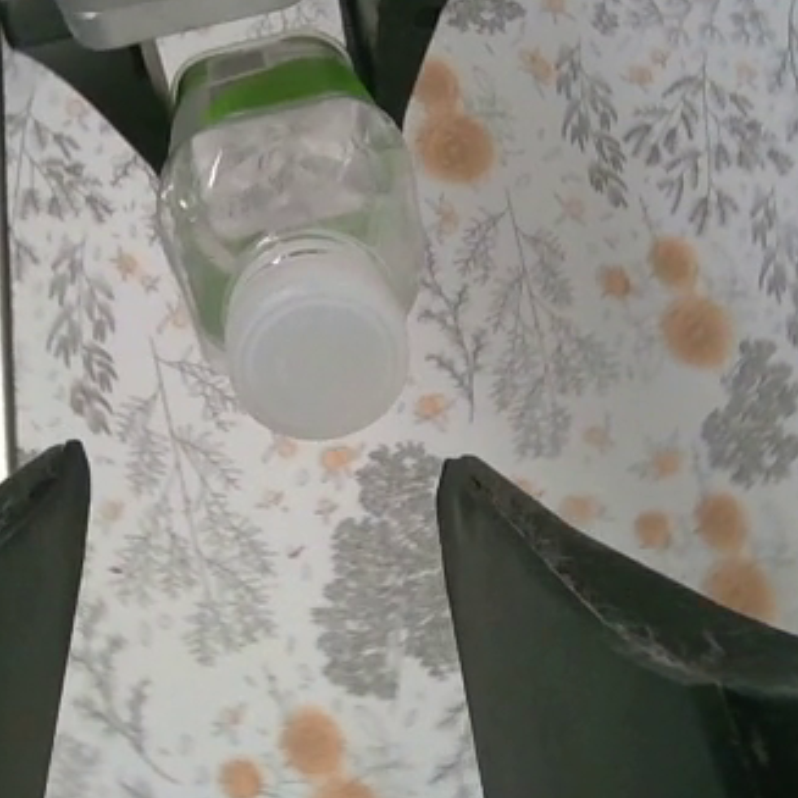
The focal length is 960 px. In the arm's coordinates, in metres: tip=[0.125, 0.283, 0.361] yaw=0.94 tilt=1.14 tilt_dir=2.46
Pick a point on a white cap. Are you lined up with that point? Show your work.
White cap: pixel (313, 318)
Where the gripper would land, going straight down: (197, 571)
Offset right in the picture ~ 0.010 m
Offset up in the picture ~ 0.028 m
Picture right, in the arm's axes = (cos(yaw), sin(yaw)) = (cos(0.94), sin(0.94)) = (0.590, 0.808)
Picture up, in the arm's axes = (-sin(yaw), cos(yaw)) = (-0.808, 0.590)
Move = offset right * picture right + offset up * picture up = 0.010 * (0.590, 0.808) + 0.028 * (-0.808, 0.590) = (-0.017, 0.025) m
New position = tip + move = (0.125, 0.283) + (-0.017, 0.025) = (0.108, 0.308) m
Length of the move = sqrt((-0.017)**2 + 0.025**2) = 0.030 m
Lined up (within 0.02 m)? 0.030 >= 0.02, so no
